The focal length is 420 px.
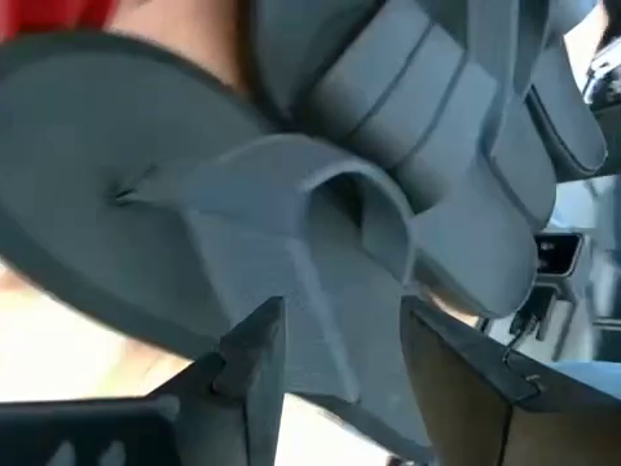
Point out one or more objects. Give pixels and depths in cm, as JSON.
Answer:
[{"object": "flip-flop", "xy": [212, 246], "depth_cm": 13.3}]

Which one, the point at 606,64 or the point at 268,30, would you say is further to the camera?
the point at 606,64

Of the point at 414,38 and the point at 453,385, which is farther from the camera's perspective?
the point at 414,38

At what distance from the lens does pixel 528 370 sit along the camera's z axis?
6.7 centimetres

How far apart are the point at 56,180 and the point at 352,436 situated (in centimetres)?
18.2

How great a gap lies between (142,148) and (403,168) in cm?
10.4

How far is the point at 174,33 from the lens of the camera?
0.594 ft

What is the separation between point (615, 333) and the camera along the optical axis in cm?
233.7

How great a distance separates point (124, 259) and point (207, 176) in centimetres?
4.2

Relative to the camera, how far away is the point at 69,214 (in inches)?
5.17

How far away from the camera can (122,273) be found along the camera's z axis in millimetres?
141

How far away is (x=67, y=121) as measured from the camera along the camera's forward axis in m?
0.13

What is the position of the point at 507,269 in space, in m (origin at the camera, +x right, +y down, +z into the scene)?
(0.129, 0.024, 0.273)

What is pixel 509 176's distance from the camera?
318 millimetres

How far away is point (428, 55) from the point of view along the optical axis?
191mm

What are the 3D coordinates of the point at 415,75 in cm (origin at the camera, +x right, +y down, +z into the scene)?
(4.6, -6.8, 18.2)

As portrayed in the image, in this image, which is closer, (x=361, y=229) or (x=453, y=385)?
(x=453, y=385)

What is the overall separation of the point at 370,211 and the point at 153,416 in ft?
0.56
